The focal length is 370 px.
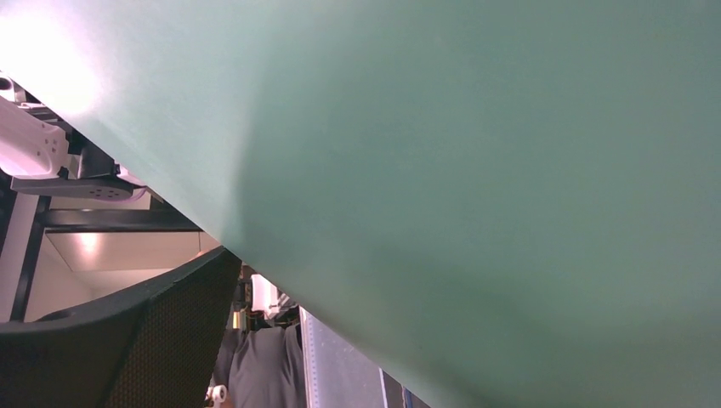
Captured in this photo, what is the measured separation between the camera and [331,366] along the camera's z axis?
25.61 inches

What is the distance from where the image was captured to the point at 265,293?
43.47 inches

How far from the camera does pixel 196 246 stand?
3.68m

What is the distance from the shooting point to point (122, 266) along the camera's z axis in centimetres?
363.4

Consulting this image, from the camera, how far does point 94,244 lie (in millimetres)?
3579

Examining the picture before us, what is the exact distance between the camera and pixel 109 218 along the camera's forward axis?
357.4 cm

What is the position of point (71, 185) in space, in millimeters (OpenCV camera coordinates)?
(-348, -20, 441)

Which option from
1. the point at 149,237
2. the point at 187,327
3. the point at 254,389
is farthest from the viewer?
the point at 149,237

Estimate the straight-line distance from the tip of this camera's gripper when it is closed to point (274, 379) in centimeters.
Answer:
107.7

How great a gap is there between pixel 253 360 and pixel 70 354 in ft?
3.90

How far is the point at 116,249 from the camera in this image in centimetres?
361.1

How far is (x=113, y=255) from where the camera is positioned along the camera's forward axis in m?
3.62

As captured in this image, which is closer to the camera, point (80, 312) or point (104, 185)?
point (80, 312)

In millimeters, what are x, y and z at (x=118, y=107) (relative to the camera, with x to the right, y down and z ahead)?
(-79, -31, 120)

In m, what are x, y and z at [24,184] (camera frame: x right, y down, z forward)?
(-0.399, -0.022, 0.434)

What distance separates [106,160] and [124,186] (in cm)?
3.8

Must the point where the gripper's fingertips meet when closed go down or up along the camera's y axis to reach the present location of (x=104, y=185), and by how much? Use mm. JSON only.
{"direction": "up", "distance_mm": 40}

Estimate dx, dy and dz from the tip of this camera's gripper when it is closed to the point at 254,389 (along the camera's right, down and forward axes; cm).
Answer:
(-29.5, 53.1, 91.6)

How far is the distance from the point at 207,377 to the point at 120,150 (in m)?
0.09

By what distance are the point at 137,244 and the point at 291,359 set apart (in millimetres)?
3228

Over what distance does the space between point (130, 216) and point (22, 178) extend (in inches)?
144.82

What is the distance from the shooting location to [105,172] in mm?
449

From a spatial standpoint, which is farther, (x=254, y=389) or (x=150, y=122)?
(x=254, y=389)

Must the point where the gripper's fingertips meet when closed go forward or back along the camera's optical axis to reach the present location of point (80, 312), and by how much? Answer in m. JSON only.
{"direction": "back", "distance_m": 0.072}

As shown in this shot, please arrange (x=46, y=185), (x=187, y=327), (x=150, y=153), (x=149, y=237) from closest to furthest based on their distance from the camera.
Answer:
(x=187, y=327), (x=150, y=153), (x=46, y=185), (x=149, y=237)

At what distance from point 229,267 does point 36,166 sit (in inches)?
16.71

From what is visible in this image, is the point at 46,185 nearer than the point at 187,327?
No
